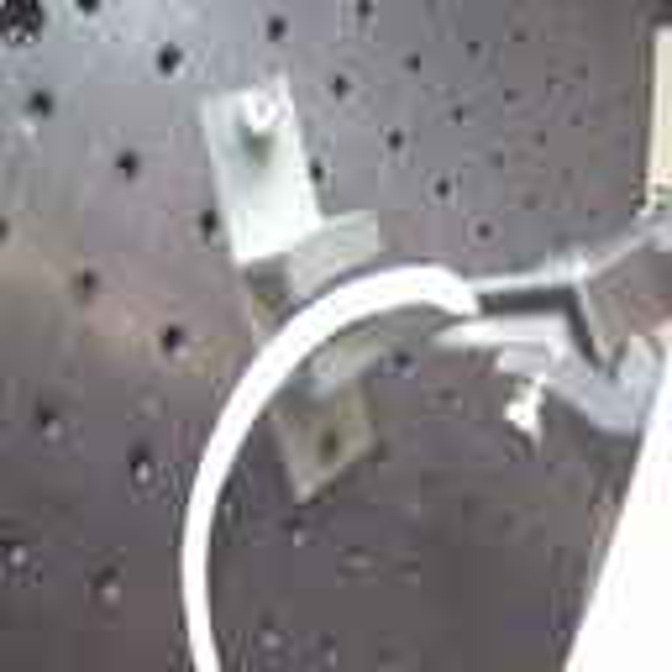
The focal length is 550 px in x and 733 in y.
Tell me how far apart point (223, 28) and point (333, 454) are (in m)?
0.093

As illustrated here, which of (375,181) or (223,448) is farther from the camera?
(375,181)

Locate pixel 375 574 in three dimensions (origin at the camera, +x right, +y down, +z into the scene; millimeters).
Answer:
(11, 55, 168)

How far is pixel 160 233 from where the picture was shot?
4.96 inches

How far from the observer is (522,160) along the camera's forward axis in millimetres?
212

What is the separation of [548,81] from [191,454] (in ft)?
0.649

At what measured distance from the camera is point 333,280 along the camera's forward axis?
0.496ft

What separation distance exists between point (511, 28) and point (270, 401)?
0.157 m

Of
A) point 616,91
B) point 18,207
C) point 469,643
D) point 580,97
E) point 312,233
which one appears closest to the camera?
point 18,207

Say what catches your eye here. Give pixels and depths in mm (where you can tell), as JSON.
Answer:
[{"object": "cable", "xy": [249, 391]}, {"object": "fixture", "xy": [286, 249], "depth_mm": 122}, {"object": "black perforated counter", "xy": [107, 317], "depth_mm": 119}]

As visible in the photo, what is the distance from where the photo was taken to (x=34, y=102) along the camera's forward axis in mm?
111

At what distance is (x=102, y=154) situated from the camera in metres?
0.117

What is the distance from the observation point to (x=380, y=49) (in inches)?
6.54

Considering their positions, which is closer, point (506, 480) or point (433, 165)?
point (433, 165)

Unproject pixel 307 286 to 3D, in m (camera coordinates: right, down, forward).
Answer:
(-0.007, -0.009, 0.119)

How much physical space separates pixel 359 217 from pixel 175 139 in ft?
0.155

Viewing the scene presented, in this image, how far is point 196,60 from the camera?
13.0 centimetres

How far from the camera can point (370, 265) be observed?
0.164 metres
